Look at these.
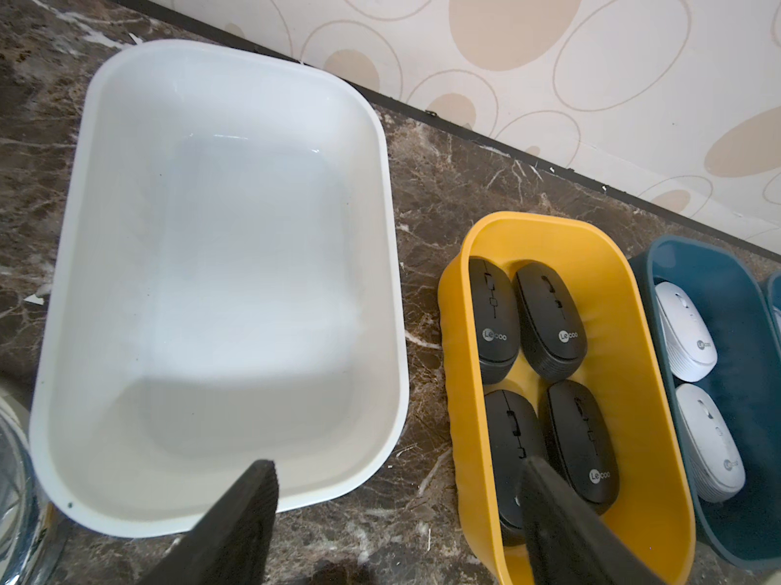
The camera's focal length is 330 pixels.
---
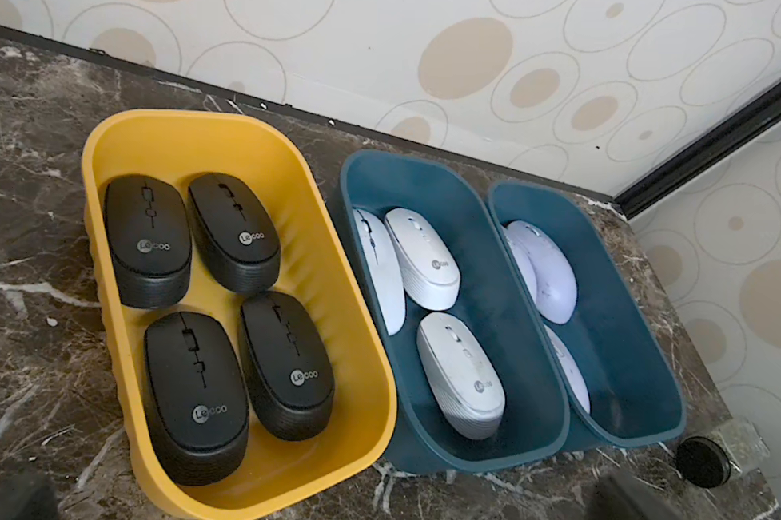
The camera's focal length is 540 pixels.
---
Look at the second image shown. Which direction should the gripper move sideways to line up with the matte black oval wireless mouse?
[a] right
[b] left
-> b
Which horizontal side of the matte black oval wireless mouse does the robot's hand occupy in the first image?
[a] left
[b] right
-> a
